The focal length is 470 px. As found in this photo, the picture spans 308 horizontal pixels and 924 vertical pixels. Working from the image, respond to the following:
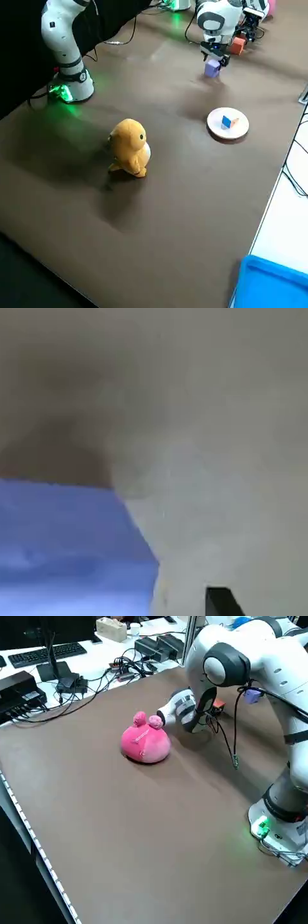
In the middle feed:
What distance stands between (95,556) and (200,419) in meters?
0.09

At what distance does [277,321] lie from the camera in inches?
7.46

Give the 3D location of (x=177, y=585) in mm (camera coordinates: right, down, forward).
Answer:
(9, 53, 211)

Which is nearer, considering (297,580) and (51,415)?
(51,415)

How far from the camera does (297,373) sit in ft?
0.65

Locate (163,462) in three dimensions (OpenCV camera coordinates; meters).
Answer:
(0.003, 0.000, 0.193)

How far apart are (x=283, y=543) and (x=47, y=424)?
0.12 m

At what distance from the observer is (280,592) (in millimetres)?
227

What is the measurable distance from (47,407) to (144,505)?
5.7 centimetres

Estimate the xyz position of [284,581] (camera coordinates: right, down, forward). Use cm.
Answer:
(5.8, 5.4, 22.6)

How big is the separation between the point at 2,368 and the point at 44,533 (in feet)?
0.22

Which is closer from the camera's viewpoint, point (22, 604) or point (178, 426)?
point (22, 604)

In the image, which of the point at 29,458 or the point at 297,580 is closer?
the point at 29,458

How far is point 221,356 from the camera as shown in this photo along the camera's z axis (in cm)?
18.7

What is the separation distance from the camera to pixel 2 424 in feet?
0.56

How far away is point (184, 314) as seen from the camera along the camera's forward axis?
0.585ft

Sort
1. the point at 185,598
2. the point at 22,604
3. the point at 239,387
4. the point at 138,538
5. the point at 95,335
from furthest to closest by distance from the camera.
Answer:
the point at 185,598, the point at 239,387, the point at 95,335, the point at 138,538, the point at 22,604

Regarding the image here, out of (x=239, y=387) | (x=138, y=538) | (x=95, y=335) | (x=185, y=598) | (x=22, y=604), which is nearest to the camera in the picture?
(x=22, y=604)

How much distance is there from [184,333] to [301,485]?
86 mm

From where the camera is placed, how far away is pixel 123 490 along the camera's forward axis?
19.2 cm

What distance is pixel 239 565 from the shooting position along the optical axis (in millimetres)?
217

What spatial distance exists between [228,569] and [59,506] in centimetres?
9.1

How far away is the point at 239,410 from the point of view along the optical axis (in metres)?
0.20
